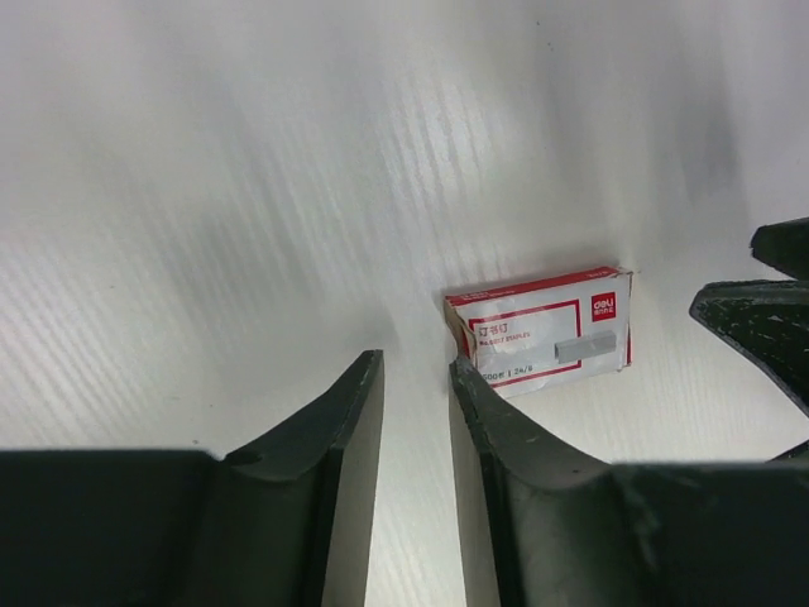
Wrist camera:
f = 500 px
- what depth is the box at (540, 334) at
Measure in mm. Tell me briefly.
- Around 178 millimeters.
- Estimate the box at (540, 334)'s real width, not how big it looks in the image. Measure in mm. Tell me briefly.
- I'd put it at 41 millimeters.
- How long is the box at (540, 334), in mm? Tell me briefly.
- I'd put the box at (540, 334) at 67 millimeters.
